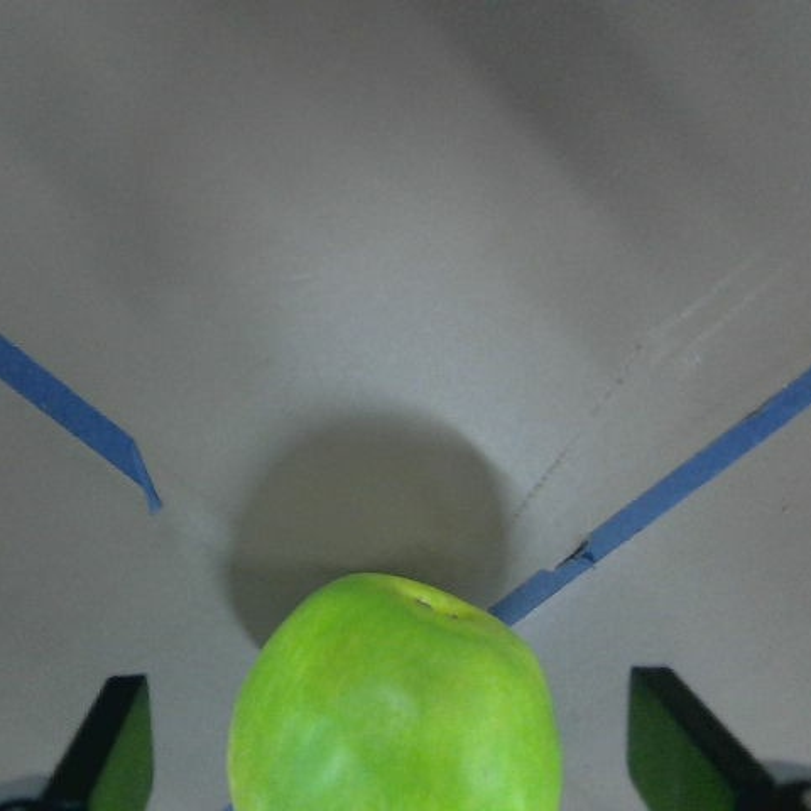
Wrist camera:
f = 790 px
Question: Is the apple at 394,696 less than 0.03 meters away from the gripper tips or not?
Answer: Yep

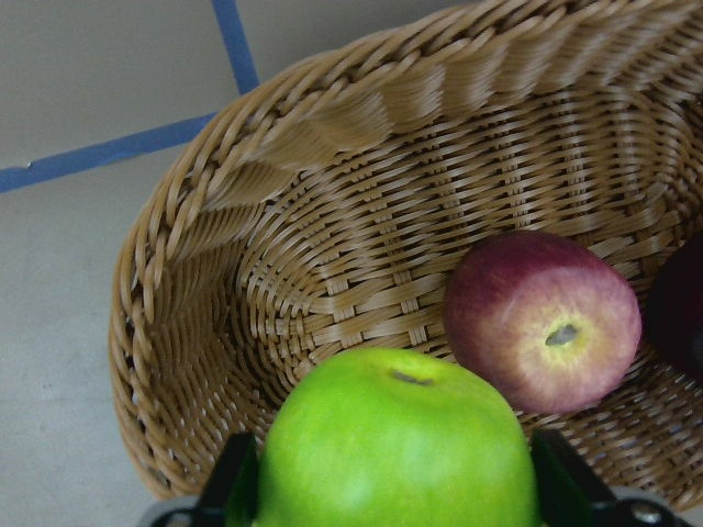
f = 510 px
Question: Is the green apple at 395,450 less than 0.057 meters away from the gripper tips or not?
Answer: Yep

